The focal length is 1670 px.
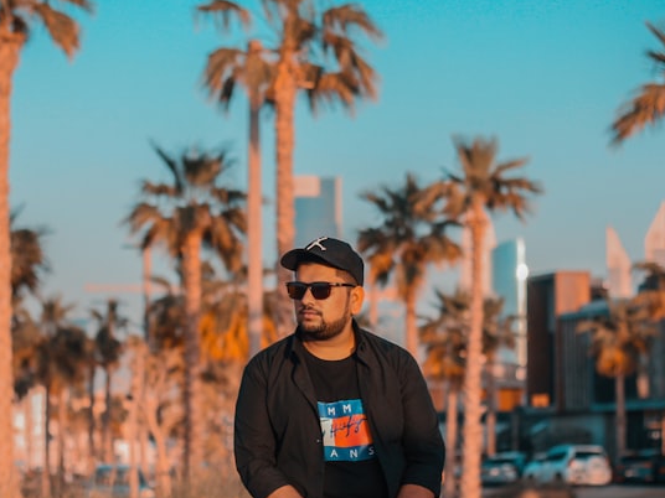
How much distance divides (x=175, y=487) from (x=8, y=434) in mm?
12470

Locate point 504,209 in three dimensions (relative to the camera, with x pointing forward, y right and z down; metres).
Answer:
(47.03, 4.83, -1.10)

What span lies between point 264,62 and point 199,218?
42.6 feet

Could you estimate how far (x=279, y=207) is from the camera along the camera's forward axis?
3183 cm

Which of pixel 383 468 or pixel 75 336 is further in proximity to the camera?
pixel 75 336

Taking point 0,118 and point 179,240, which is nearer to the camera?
point 0,118

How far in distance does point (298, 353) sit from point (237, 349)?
51.7 metres

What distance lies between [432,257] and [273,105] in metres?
17.8

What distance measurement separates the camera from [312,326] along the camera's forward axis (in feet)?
19.0

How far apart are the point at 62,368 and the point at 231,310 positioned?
1762 centimetres

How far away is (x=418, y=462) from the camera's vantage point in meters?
5.78

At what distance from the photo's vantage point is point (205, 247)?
1838 inches

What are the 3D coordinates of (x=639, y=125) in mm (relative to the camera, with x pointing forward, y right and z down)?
(33006, 6049, -2432)

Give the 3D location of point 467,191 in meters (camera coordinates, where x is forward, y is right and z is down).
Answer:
(47.29, 3.80, -1.63)

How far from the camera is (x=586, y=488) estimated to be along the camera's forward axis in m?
61.0

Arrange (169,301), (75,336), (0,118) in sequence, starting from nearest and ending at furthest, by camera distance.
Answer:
(0,118)
(169,301)
(75,336)

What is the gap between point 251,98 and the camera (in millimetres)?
32601

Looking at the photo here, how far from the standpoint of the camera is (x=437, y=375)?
241 ft

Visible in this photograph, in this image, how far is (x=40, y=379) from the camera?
72.6 m

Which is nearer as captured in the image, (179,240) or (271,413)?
(271,413)

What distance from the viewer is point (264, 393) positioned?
5796 mm

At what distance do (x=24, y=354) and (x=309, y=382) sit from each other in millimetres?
64771

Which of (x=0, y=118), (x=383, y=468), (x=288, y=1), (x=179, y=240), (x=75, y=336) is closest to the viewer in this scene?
(x=383, y=468)
